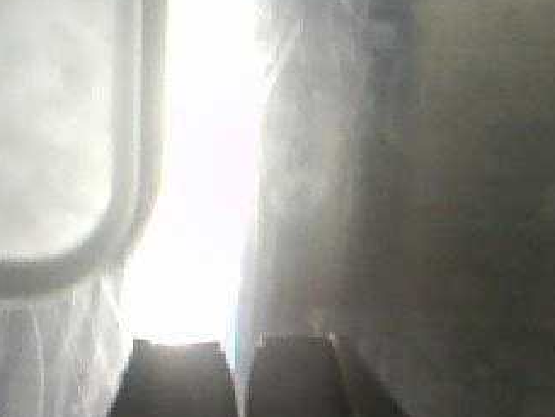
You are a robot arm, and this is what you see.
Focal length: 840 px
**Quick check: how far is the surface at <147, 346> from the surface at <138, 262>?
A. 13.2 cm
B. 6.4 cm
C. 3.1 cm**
A

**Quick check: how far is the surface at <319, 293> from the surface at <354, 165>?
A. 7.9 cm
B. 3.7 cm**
B

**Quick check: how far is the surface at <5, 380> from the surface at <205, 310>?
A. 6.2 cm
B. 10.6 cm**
A

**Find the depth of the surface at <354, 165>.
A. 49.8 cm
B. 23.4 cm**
B

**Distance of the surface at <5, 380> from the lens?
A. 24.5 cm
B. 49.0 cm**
A

